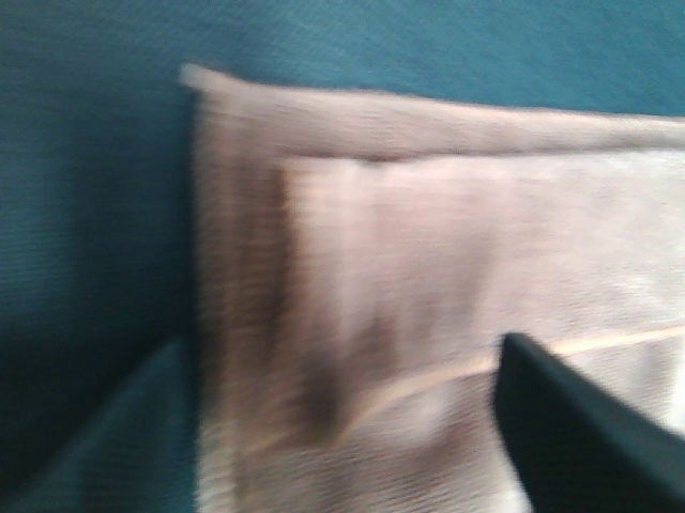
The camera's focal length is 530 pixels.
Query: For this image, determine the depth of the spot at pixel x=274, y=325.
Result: The depth is 0.127 m.
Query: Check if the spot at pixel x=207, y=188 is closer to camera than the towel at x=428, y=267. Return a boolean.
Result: true
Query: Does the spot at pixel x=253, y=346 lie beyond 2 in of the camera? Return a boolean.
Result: true
